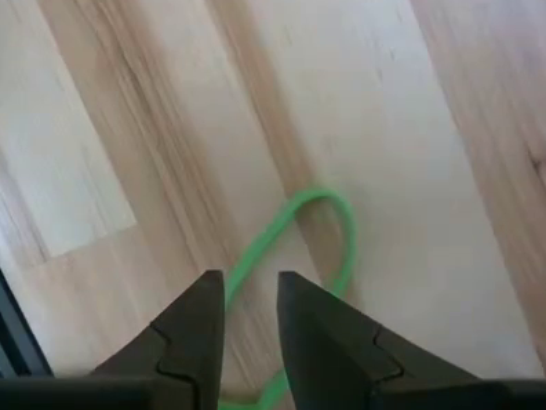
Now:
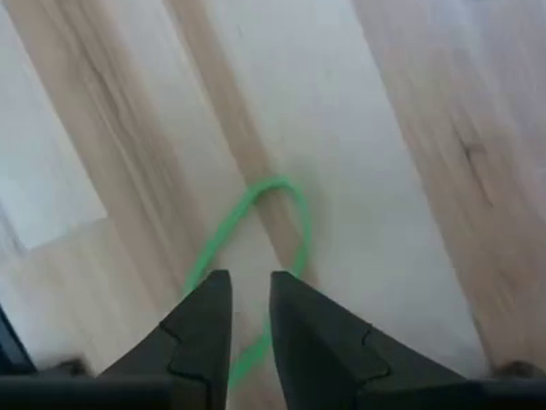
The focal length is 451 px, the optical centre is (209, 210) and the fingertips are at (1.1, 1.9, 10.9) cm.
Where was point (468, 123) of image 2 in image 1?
[537, 133]
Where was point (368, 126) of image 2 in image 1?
[425, 135]
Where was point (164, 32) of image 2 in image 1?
[204, 32]
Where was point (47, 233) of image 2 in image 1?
[74, 241]
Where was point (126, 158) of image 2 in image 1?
[159, 164]
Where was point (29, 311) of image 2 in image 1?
[52, 318]
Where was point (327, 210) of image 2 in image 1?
[375, 225]
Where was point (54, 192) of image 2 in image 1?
[83, 198]
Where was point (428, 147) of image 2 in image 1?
[490, 158]
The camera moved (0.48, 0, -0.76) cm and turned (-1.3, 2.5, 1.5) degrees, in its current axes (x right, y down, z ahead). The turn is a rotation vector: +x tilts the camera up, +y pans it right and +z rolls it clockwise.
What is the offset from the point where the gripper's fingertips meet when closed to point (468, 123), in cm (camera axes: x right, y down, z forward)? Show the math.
In image 1: (537, 133)
Lens distortion: small
Without the rotation = (537, 133) rotated by (1.3, -2.5, -1.5) degrees = (507, 117)
Disparity in x = 507 − 468 = 39 px
Pixels from centre = 507 − 209 = 298 px
Depth = (focal length × move right − pixels from centre × move ahead) / disparity = (451 × 0.48 − 298 × (-0.76)) / 39 = (216.48 − (-226.48)) / 39 = 442.96 / 39 = 11.4 cm
Right of the camera = (x − centre x) × depth / focal length = (468 − 209) × 11.4 / 451 = 6.5 cm
Down from the camera = (y − centre y) × depth / focal length = (123 − 210) × 11.4 / 451 = -2.2 cm
Offset = (right, down, depth) − fingertips = (6.5, -2.2, 11.4) − (1.1, 1.9, 10.9) = (5.4, -4.1, 0.5) cm
If I closed now, would that point be between the fingertips? no
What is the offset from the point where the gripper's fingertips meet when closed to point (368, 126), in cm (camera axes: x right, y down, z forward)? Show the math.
In image 1: (425, 135)
Lens distortion: small
Without the rotation = (425, 135) rotated by (1.3, -2.5, -1.5) degrees = (400, 121)
Disparity in x = 400 − 368 = 32 px
Pixels from centre = 400 − 209 = 191 px
Depth = (focal length × move right − pixels from centre × move ahead) / disparity = (451 × 0.48 − 191 × (-0.76)) / 32 = (216.48 − (-145.16)) / 32 = 361.64 / 32 = 11.3 cm
Right of the camera = (x − centre x) × depth / focal length = (368 − 209) × 11.3 / 451 = 4.0 cm
Down from the camera = (y − centre y) × depth / focal length = (126 − 210) × 11.3 / 451 = -2.1 cm
Offset = (right, down, depth) − fingertips = (4.0, -2.1, 11.3) − (1.1, 1.9, 10.9) = (2.9, -4.0, 0.4) cm
If I closed now, would that point be between the fingertips? no
